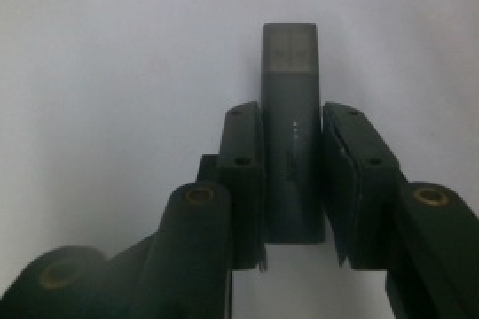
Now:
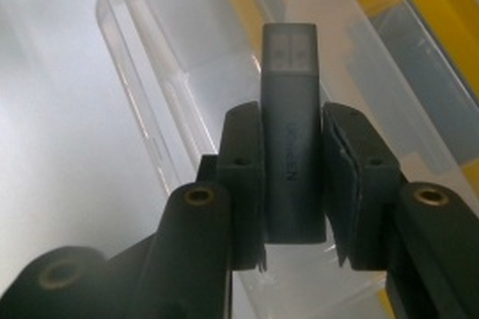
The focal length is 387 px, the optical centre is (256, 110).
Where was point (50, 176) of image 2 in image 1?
out of view
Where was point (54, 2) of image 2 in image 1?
out of view
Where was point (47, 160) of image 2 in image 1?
out of view
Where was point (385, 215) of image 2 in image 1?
on the gripper
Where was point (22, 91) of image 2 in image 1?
out of view
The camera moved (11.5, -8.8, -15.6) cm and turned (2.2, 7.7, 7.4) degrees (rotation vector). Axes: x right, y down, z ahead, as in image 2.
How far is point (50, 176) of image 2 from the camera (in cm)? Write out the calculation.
Same point in image 1: out of view, so can't triangulate
Estimated depth ~ 30.2 cm
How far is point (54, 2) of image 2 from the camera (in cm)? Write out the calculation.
Same point in image 1: out of view, so can't triangulate
Estimated depth ~ 34.9 cm
